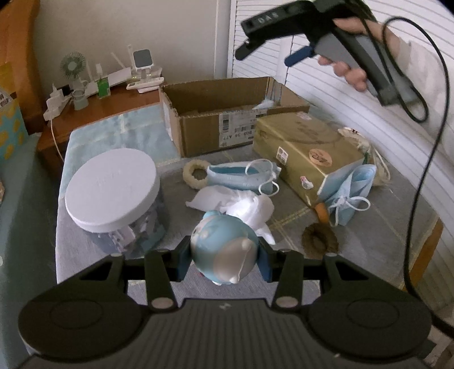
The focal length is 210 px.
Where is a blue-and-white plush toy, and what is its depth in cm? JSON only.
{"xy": [224, 245], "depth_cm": 11.7}
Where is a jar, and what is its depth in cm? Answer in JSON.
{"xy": [114, 199], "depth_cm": 16.0}
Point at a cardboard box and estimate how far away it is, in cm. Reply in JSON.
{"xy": [207, 115], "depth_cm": 25.8}
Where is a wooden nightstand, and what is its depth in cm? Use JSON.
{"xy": [123, 100], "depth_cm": 58.7}
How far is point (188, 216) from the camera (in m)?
0.236
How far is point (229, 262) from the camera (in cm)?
11.7
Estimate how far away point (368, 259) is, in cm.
19.7
